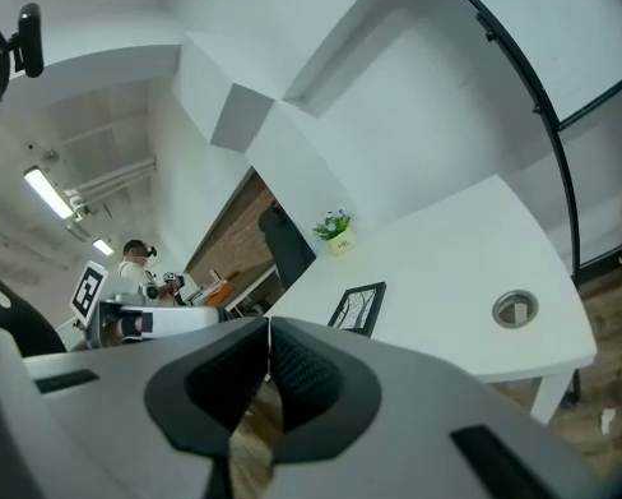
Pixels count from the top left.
[request] Seen from the camera, which is farther off, the spot at (274, 50) or the spot at (214, 336)?
A) the spot at (214, 336) B) the spot at (274, 50)
[reply] B
[request] What's the depth of the spot at (286, 306) in this frame?
A) 286 cm B) 140 cm C) 586 cm D) 69 cm
[reply] D
[request] How far is the spot at (325, 170) from me, looking through this camera?
A) 49 cm B) 79 cm C) 30 cm
[reply] B
[request] Need the closer of the spot at (149, 166) and the spot at (168, 120) to the camera.
A) the spot at (149, 166) B) the spot at (168, 120)
[reply] B
[request] Along the viewing direction, how far away is the spot at (268, 213)?
A) 125 cm B) 87 cm
[reply] A
